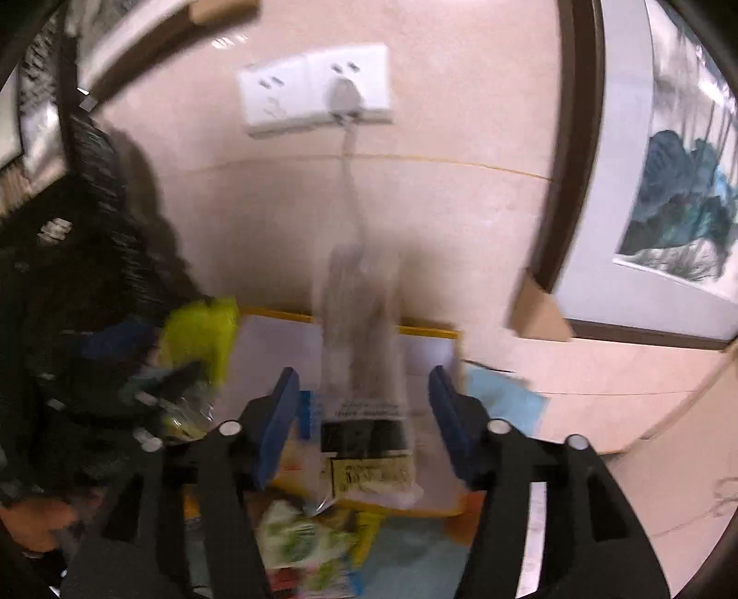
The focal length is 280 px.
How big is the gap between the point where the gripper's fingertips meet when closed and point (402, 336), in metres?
0.255

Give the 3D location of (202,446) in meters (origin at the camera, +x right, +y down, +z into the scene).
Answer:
(-0.047, 0.042, 0.064)

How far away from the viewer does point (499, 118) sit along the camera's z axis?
0.699ft

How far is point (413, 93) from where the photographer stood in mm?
220

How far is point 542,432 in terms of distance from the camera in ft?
1.952

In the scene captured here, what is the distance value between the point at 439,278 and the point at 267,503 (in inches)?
14.45

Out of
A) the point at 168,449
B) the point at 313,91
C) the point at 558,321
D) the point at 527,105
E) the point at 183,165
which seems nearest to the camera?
the point at 168,449

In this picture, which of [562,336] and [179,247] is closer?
[562,336]

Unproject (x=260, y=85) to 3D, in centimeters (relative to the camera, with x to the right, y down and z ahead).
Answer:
(-11.8, -24.0, 23.2)

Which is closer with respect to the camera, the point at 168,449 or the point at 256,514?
the point at 168,449

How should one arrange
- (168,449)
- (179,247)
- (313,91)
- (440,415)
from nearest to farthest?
(168,449)
(440,415)
(313,91)
(179,247)

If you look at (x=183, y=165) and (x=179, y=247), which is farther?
(x=179, y=247)

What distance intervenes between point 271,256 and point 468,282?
284mm

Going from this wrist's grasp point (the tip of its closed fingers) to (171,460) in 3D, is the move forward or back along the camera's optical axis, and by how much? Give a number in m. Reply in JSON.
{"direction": "back", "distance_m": 0.070}

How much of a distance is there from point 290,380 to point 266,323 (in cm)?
34.5

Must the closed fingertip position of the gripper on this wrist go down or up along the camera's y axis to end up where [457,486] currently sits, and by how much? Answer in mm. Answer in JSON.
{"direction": "down", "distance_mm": 149}

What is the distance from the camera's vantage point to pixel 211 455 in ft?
0.200

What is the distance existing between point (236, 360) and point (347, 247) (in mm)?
237

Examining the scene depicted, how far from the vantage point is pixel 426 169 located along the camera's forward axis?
27.3 cm

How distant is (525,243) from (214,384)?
344mm

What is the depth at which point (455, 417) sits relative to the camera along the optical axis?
0.084m

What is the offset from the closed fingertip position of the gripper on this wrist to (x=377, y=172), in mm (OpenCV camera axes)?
(12, -177, 159)

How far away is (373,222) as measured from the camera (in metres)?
0.331

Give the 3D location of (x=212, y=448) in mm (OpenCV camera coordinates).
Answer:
(-43, 41, 64)

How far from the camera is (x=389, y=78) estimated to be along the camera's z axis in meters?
0.213

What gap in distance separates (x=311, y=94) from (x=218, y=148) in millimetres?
154

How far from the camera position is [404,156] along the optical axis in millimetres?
268
